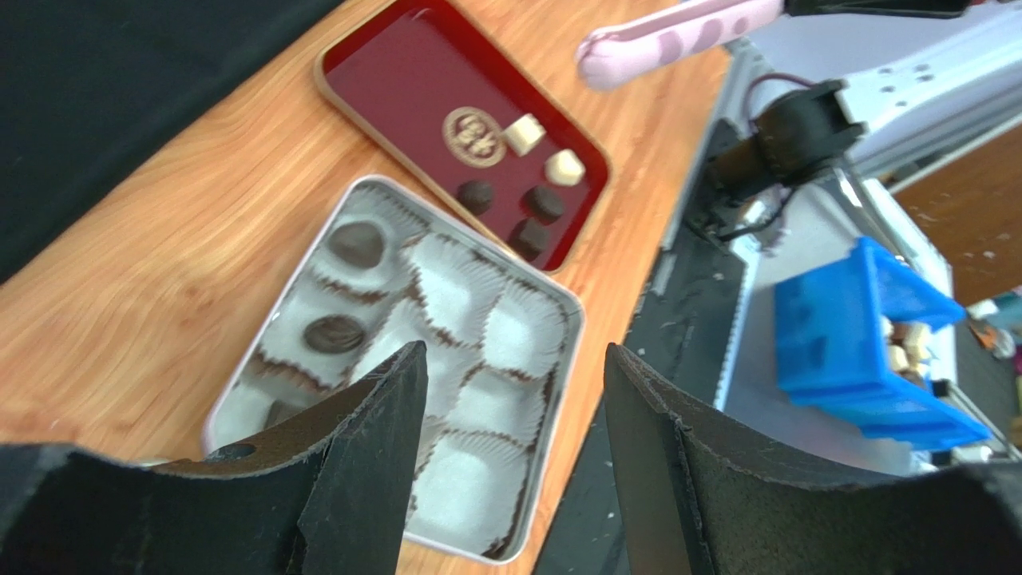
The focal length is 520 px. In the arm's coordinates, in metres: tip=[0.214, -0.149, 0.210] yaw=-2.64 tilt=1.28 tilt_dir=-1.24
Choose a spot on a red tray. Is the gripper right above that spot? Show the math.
Red tray: at (396, 84)
Spot straight below the gripper: (350, 424)
Gap right in the picture ≈ 0.002 m
Gap up in the picture ≈ 0.264 m
Picture right, in the arm's axes = (cos(yaw), sin(yaw)) = (cos(-2.64), sin(-2.64)) = (-0.877, -0.481)
Picture up, in the arm's axes = (-sin(yaw), cos(yaw)) = (0.481, -0.877)
Move = gap right × picture right + gap up × picture up = 0.002 × (-0.877, -0.481) + 0.264 × (0.481, -0.877) = (0.125, -0.232) m
New position = tip + move = (0.214, -0.149) + (0.125, -0.232) = (0.339, -0.381) m
Length of the move = √(0.125² + (-0.232)²) = 0.264 m
Lined up (within 0.02 m)? 0.264 ≥ 0.02, so no
